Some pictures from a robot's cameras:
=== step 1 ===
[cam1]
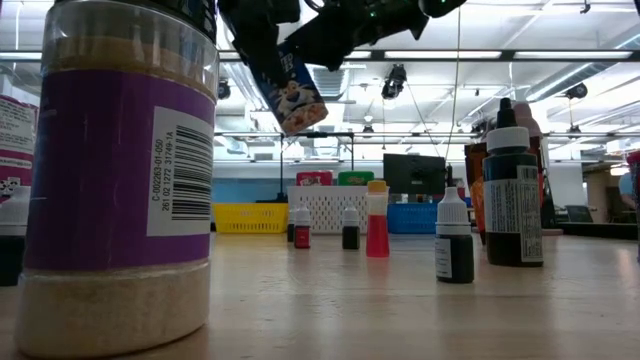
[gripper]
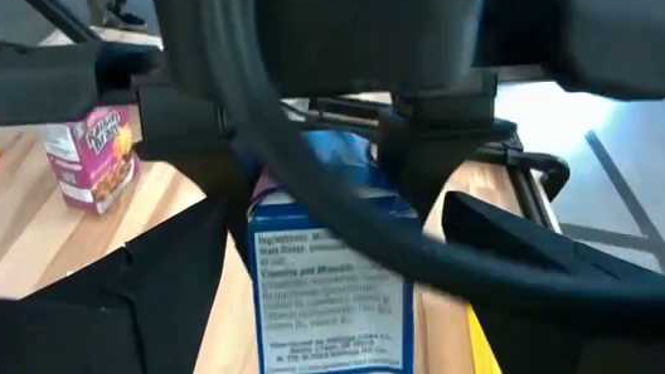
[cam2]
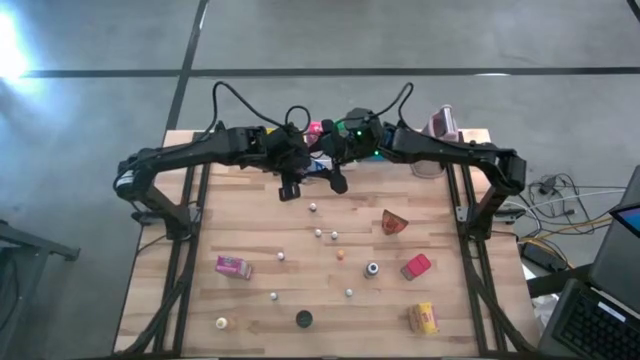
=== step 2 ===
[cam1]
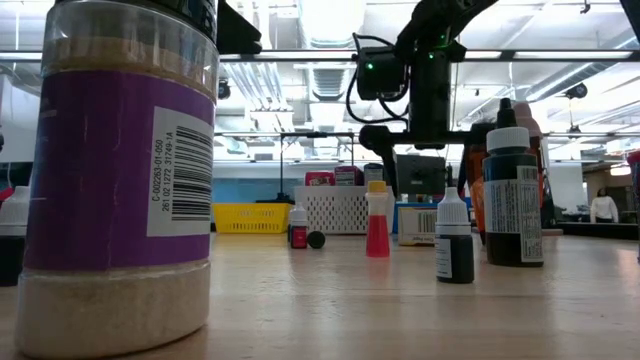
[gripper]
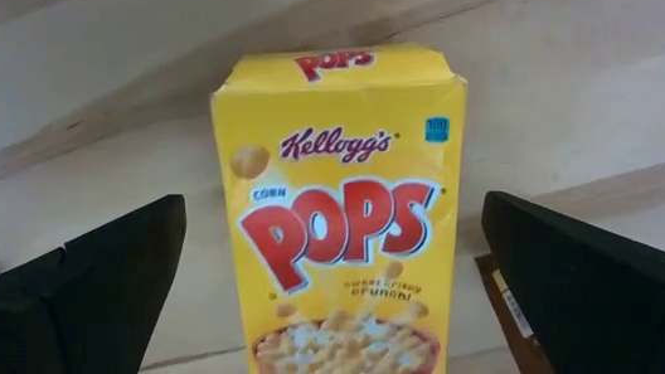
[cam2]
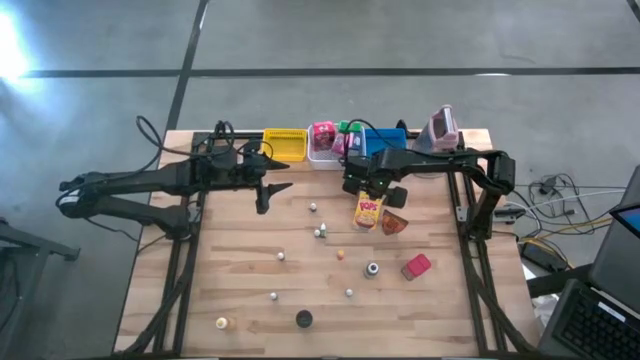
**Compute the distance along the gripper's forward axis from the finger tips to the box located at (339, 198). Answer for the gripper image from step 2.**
~0.7 in

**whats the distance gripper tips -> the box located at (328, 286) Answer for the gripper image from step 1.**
~0.8 in

